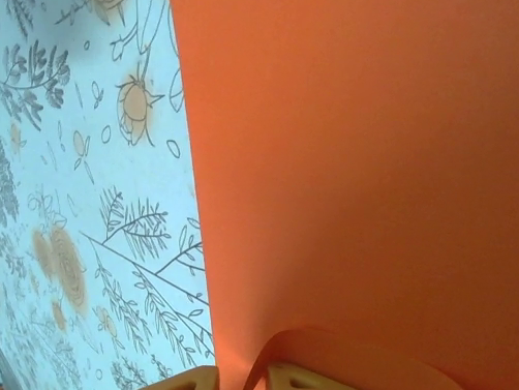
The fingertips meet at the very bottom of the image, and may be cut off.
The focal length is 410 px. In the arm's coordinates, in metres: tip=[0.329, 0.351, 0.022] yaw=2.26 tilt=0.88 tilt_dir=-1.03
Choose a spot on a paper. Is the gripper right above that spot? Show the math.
Paper: at (374, 175)
Where the gripper would land: (255, 377)
Error right in the picture ≈ 0.024 m
Error up in the picture ≈ 0.051 m
Picture right, in the arm's axes = (cos(yaw), sin(yaw)) = (cos(2.26), sin(2.26)) = (-0.636, 0.772)
Picture up, in the arm's axes = (-sin(yaw), cos(yaw)) = (-0.772, -0.636)
Move = error right · picture right + error up · picture up = 0.024 · (-0.636, 0.772) + 0.051 · (-0.772, -0.636) = (-0.055, -0.014) m
New position = tip + move = (0.329, 0.351) + (-0.055, -0.014) = (0.274, 0.337) m
Distance to move = √((-0.055)² + (-0.014)²) = 0.057 m
Lined up (within 0.02 m)? 0.057 ≥ 0.02, so no
